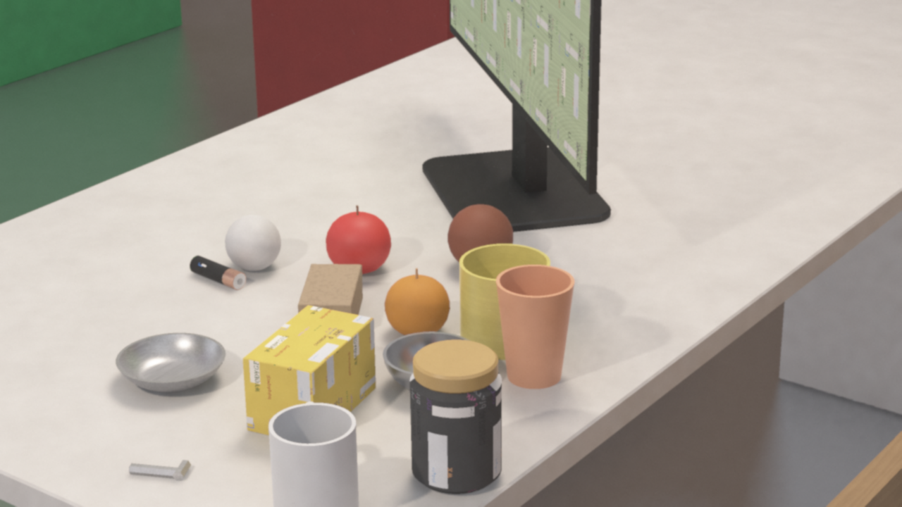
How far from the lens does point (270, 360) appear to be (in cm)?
147.0

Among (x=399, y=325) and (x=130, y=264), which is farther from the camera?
(x=130, y=264)

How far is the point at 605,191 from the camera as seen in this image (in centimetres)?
199.3

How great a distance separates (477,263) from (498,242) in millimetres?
112

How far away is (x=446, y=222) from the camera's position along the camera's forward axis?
1.916 m

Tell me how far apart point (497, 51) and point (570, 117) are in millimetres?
271

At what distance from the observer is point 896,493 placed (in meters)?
1.181

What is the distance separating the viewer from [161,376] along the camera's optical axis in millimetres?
1588

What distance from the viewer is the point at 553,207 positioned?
75.79 inches

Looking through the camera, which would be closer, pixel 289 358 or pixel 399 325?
pixel 289 358

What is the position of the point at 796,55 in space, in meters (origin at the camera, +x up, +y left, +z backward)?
(0.271, -0.475, -2.441)

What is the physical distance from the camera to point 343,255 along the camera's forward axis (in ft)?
5.786

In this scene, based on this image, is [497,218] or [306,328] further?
[497,218]

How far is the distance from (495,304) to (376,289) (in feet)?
0.655

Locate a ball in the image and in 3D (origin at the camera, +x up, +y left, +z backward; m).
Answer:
[253,242], at (0.011, 0.197, -1.771)

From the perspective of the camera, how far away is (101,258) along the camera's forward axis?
1.836 meters

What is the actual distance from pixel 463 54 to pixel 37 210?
72.8 cm

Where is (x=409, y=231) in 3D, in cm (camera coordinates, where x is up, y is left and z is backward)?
(2.4, 4.4, -189.4)
